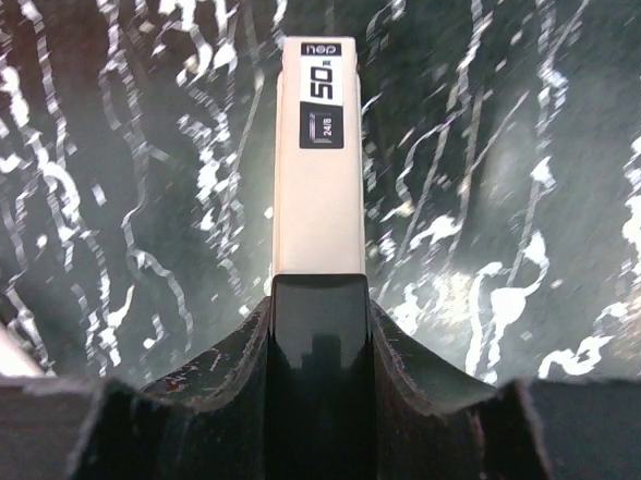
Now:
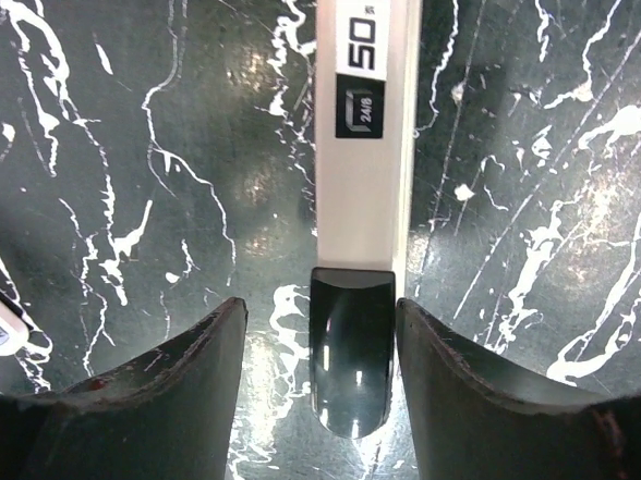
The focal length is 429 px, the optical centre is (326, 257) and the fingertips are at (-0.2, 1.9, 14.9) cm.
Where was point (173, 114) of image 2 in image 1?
[143, 228]
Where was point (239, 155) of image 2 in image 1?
[187, 253]
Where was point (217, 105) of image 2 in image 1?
[169, 221]
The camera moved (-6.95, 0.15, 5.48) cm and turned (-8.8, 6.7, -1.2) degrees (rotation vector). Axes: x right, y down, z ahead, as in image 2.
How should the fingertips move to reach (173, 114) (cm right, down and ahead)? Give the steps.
In image 1: (143, 228)
Lens distortion: small
With the camera's turn undone = (143, 228) rotated by (8.8, -6.7, 1.2) degrees = (76, 152)
Shift in x = 76 − 173 = -97 px
Pixels from centre = 76 − 326 = -250 px
Depth = (focal length × move right − pixels from centre × move ahead) ÷ shift = (429 × (-6.95) − (-250) × 5.48) ÷ (-97) = (-2981.55 − (-1370)) ÷ (-97) = -1611.55 ÷ (-97) = 16.6 cm
Right of the camera = (x − centre x) × depth ÷ focal length = (173 − 326) × 16.6 ÷ 429 = -5.9 cm
Down from the camera = (y − centre y) × depth ÷ focal length = (114 − 257) × 16.6 ÷ 429 = -5.5 cm
From the fingertips = (right, down, depth) − fingertips = (-5.9, -5.5, 16.6) − (-0.2, 1.9, 14.9) = (-5.7, -7.4, 1.7) cm
Between the fingers? no
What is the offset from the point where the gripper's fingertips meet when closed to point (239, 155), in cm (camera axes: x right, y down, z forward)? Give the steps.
In image 1: (187, 253)
Lens distortion: small
With the camera's turn undone = (187, 253) rotated by (8.8, -6.7, 1.2) degrees = (127, 181)
Shift in x = 127 − 239 = -112 px
Pixels from centre = 127 − 326 = -199 px
Depth = (focal length × move right − pixels from centre × move ahead) ÷ shift = (429 × (-6.95) − (-199) × 5.48) ÷ (-112) = (-2981.55 − (-1090.52)) ÷ (-112) = -1891.03 ÷ (-112) = 16.9 cm
Right of the camera = (x − centre x) × depth ÷ focal length = (239 − 326) × 16.9 ÷ 429 = -3.4 cm
Down from the camera = (y − centre y) × depth ÷ focal length = (155 − 257) × 16.9 ÷ 429 = -4.0 cm
From the fingertips = (right, down, depth) − fingertips = (-3.4, -4.0, 16.9) − (-0.2, 1.9, 14.9) = (-3.2, -5.9, 2.0) cm
Between the fingers? no
